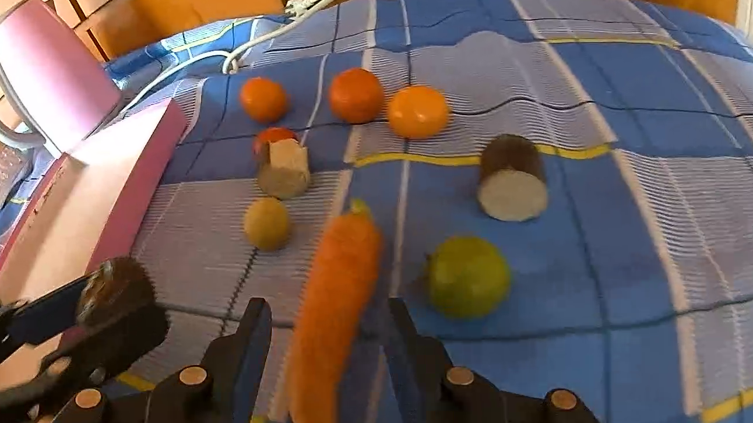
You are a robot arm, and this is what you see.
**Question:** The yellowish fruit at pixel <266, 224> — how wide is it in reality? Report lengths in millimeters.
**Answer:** 25mm

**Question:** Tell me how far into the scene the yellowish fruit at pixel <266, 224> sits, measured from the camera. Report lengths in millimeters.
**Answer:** 184mm

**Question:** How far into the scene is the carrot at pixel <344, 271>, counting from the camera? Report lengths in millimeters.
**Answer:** 141mm

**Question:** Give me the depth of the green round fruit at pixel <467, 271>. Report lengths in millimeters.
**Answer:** 122mm

